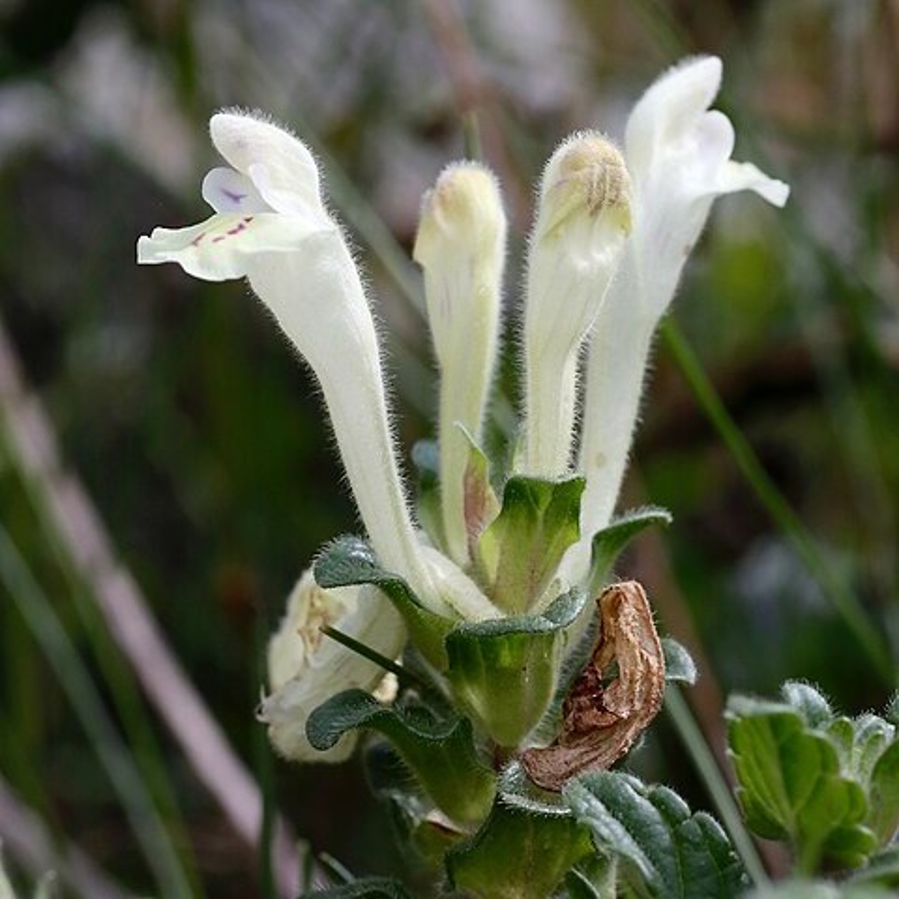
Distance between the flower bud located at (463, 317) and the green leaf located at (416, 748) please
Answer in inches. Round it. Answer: 1
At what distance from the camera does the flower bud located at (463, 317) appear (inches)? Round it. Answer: 5
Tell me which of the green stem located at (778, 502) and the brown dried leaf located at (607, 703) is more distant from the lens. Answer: green stem
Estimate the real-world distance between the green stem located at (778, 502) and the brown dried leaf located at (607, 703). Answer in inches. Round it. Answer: 2
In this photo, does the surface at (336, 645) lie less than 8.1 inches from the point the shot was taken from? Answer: yes
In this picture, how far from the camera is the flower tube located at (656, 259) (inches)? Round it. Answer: 5
